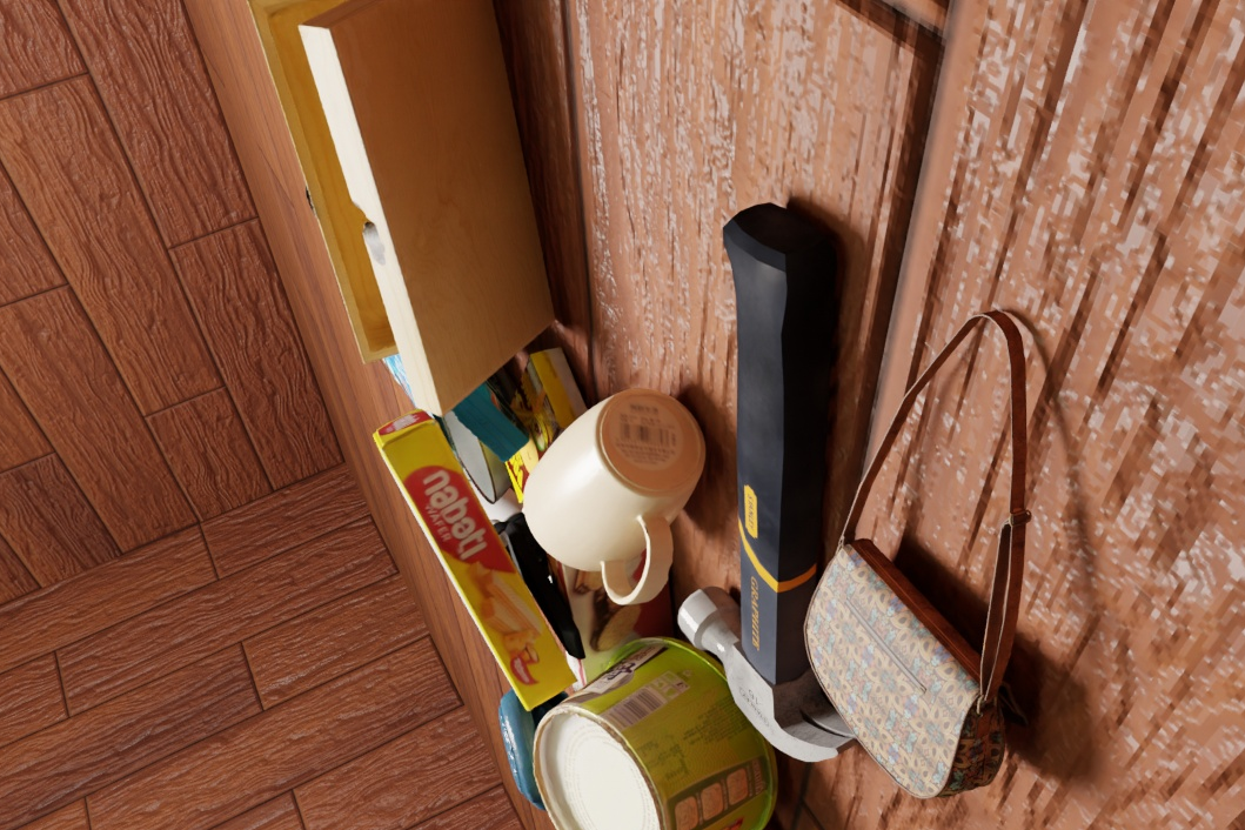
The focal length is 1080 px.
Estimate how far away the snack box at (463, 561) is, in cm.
72.6
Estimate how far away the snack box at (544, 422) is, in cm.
80.7
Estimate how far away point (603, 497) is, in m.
0.555
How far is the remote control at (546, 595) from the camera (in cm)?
74.2
